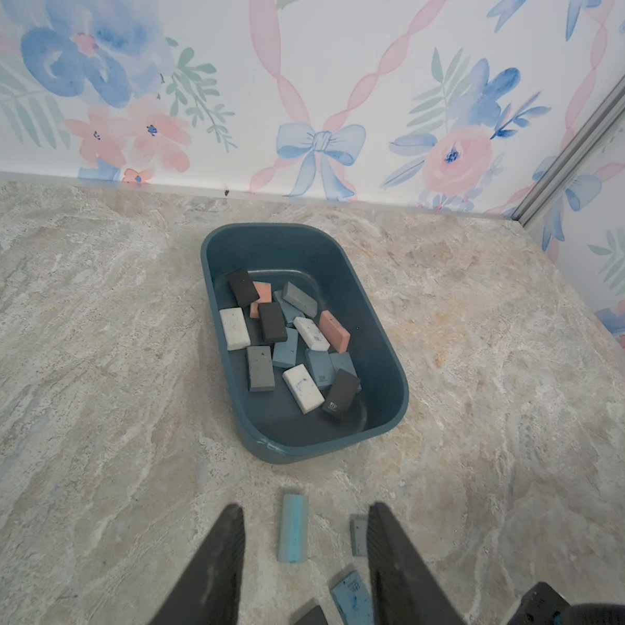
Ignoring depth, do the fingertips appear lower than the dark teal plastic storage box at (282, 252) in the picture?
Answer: yes
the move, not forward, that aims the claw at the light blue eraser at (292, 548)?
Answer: left: 12 mm, then down: 184 mm
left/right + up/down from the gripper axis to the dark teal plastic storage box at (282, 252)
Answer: left: 32 mm, then down: 41 mm
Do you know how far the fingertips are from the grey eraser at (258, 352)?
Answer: around 271 mm
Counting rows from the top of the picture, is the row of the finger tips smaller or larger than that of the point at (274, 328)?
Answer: larger
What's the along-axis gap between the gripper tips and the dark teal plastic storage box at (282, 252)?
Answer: around 357 mm
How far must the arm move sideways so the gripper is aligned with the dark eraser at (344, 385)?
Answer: right: 37 mm
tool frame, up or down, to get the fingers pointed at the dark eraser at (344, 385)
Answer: down
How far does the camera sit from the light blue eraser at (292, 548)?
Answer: around 272 mm
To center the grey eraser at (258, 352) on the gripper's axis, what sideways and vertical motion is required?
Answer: left: 51 mm, then down: 105 mm
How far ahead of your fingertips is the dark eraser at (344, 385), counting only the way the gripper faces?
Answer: around 228 mm
